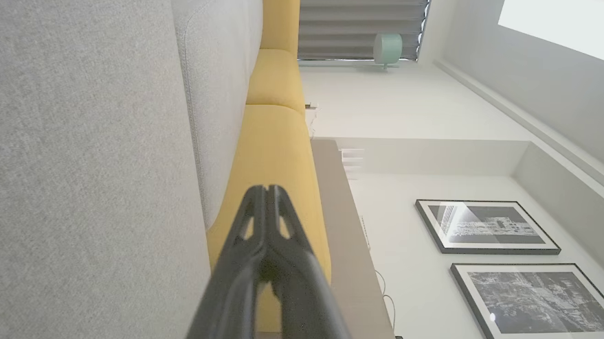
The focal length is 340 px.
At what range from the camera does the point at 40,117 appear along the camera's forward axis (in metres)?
0.165

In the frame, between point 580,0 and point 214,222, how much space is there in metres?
2.706

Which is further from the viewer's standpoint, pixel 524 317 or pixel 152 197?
pixel 524 317

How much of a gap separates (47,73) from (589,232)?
2528mm

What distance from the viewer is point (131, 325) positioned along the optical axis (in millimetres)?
291

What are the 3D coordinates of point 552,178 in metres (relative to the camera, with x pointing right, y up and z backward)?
(1.538, -0.053, -2.214)

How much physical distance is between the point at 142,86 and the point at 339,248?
1.141m

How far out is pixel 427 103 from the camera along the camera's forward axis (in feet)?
9.055

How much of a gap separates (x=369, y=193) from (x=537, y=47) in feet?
5.718

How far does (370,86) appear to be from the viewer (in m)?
3.021

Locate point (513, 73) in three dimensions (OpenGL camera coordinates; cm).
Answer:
(171.5, 78.4, -282.9)

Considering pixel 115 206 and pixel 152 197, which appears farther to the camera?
pixel 152 197

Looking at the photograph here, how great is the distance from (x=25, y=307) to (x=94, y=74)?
148mm

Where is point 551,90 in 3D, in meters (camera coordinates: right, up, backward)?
(1.767, 0.568, -2.492)

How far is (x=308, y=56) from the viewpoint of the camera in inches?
145.08

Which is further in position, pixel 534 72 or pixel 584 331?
pixel 534 72

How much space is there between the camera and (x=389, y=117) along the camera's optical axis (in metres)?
2.483

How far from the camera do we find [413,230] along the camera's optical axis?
2049 mm

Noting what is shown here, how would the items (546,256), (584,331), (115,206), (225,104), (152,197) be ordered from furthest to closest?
1. (546,256)
2. (584,331)
3. (225,104)
4. (152,197)
5. (115,206)

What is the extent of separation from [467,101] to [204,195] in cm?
274.7

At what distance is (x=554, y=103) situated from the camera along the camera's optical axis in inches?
97.48

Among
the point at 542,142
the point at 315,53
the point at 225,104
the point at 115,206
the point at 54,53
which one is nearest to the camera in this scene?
the point at 54,53

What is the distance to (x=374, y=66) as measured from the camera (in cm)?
364.3
